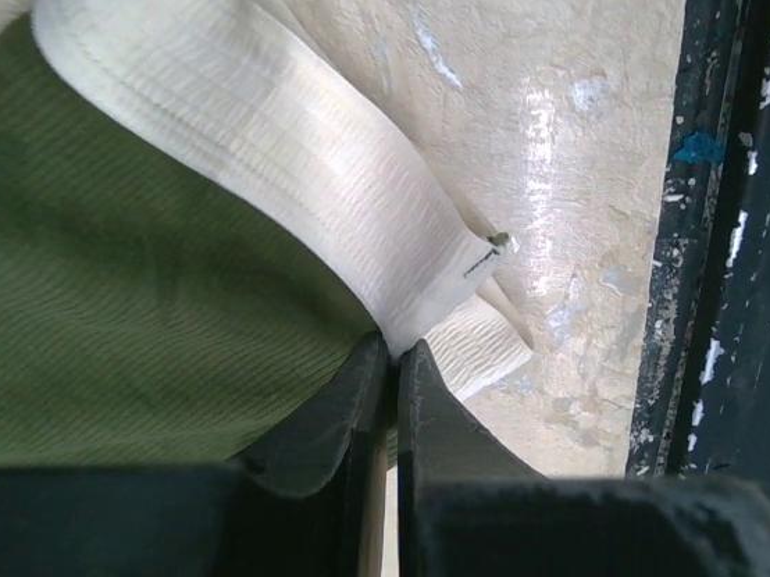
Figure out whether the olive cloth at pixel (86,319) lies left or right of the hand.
Left.
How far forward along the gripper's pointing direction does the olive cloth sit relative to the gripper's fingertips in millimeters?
About 10 mm.
